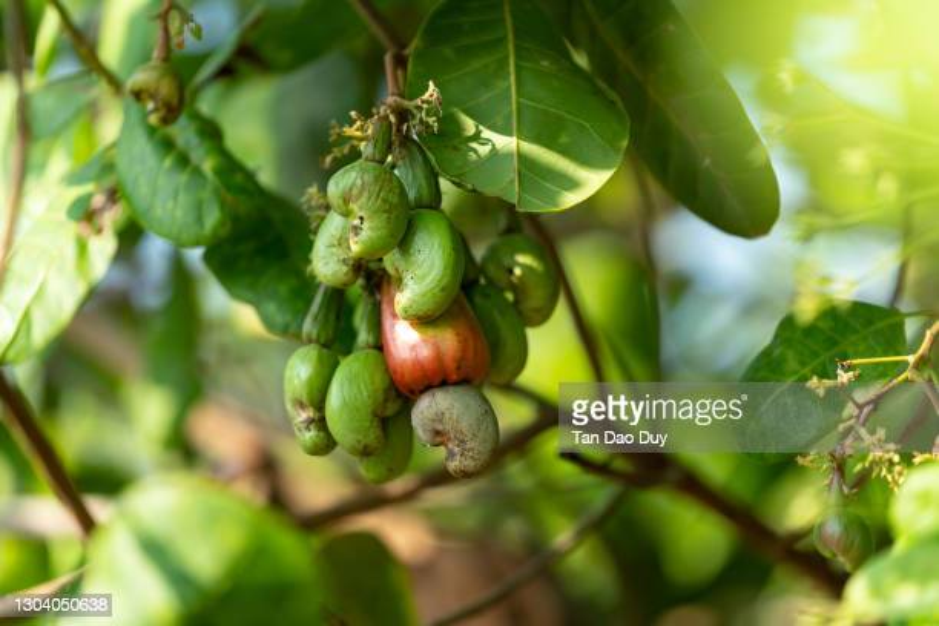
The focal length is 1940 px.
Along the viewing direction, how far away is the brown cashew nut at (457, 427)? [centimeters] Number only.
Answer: 64.7
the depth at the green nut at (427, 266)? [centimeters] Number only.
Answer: 63.5
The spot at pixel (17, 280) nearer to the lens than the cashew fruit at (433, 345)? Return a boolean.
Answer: False
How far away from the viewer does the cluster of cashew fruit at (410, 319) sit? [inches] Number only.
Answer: 25.5
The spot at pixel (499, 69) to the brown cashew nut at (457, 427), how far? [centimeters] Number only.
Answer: 13.6
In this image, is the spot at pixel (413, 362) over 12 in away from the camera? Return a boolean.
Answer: True
